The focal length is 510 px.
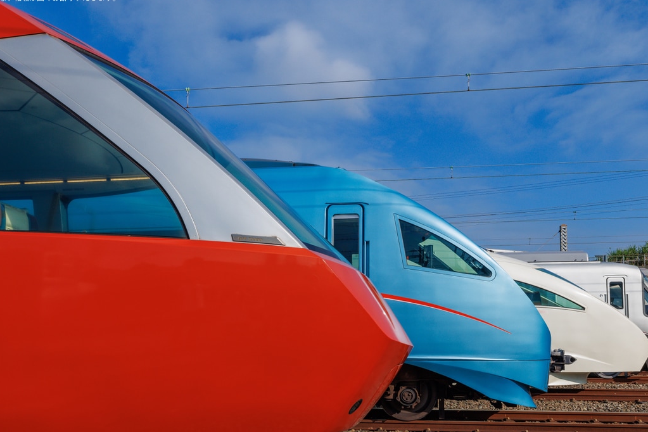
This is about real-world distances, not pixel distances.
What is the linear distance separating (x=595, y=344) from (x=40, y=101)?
8.57 m

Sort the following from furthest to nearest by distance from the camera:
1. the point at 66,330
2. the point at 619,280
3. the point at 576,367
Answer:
1. the point at 619,280
2. the point at 576,367
3. the point at 66,330

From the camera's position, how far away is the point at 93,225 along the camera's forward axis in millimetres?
1957

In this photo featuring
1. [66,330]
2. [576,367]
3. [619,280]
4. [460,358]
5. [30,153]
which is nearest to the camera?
[66,330]

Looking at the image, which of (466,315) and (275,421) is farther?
(466,315)

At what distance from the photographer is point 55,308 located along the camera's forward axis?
1.81 metres

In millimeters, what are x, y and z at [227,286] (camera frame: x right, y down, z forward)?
(-353, 260, 1876)

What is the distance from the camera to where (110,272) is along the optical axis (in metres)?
1.85

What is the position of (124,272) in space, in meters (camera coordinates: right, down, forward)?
(-0.71, 0.21, 1.86)

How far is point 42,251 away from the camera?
1841 mm

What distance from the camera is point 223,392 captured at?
6.21ft

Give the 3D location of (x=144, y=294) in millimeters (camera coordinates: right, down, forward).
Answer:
(-642, 283, 1843)

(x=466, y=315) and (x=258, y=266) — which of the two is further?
(x=466, y=315)

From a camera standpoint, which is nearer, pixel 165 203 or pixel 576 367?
pixel 165 203

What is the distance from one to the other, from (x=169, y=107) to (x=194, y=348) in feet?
4.01

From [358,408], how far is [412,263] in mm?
3757

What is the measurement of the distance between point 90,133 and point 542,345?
5.29m

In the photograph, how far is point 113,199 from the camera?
205 cm

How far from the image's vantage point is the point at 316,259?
1.96 m

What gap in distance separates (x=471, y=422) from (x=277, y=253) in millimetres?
5066

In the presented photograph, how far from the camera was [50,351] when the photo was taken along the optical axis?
5.96 ft

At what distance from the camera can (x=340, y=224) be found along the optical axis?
612 cm

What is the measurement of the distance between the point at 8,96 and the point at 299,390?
165 cm
